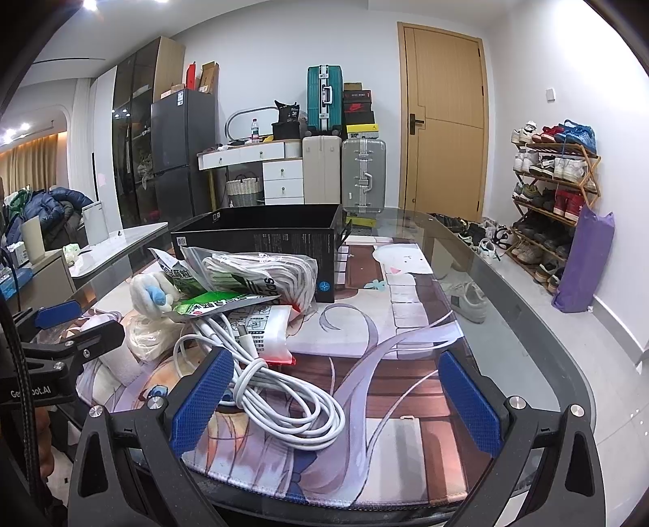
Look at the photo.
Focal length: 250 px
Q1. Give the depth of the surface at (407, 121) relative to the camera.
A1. 6.4ft.

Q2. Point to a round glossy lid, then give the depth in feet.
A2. Round glossy lid not found.

